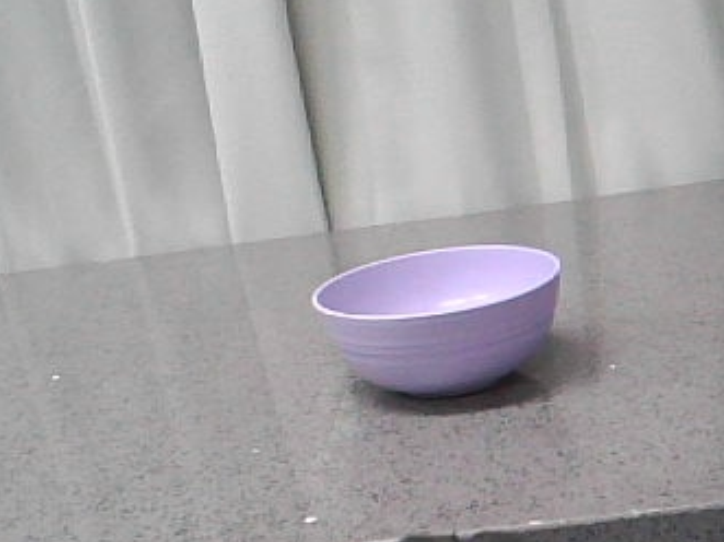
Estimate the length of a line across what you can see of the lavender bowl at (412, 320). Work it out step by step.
Actual size ~ 11.5 cm
Edges: (324, 320), (552, 320)
Size in the image = 552 - 324 = 228 px
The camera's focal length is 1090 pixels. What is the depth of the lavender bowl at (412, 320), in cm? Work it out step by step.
Distance from the camera = focal length * actual size / size in the image = 1090 * 11.5 / 228 = 55.0 cm
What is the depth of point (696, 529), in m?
0.427
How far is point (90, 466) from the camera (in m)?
0.548
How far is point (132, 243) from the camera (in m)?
1.047
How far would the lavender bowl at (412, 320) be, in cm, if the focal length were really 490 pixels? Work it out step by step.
Distance from the camera = focal length * actual size / size in the image = 490 * 11.5 / 228 = 24.7 cm
